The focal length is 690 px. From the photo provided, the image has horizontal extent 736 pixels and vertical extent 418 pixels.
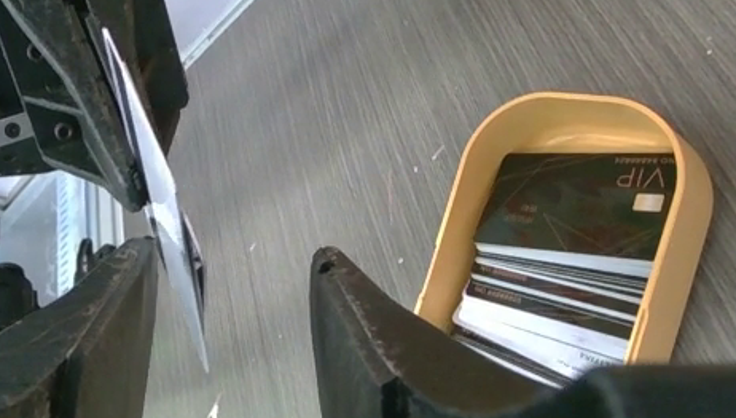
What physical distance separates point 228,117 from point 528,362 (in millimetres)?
341

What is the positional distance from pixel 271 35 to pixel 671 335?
0.38m

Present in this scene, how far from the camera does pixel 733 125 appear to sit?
32.2 cm

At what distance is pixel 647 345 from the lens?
0.948 ft

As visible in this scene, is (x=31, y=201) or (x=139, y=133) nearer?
(x=139, y=133)

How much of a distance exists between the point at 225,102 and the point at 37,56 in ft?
1.20

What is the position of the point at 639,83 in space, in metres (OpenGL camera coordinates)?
(0.127, 0.060, -0.352)

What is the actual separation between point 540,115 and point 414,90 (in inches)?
4.61

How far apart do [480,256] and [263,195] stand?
0.21 m

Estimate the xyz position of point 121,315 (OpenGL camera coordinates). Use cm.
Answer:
(-3.7, -1.6, -10.0)

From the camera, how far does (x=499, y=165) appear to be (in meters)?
0.37

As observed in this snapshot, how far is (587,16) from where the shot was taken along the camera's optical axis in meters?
0.38

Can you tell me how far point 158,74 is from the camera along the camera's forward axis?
243 millimetres

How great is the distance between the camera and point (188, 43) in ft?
2.14

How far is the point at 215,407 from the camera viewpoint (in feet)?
1.62

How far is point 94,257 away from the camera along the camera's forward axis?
0.64 meters

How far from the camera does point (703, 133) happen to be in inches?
12.96

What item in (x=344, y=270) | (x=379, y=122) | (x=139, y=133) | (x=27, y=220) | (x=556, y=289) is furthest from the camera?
(x=27, y=220)

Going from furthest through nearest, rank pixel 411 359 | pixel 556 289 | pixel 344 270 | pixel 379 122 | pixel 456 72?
1. pixel 379 122
2. pixel 456 72
3. pixel 556 289
4. pixel 344 270
5. pixel 411 359

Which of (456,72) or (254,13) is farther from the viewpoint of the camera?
(254,13)

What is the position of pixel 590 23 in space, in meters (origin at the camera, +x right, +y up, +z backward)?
(0.113, 0.097, -0.377)

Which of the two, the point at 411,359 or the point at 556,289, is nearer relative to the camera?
the point at 411,359

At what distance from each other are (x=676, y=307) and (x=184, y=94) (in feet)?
0.70
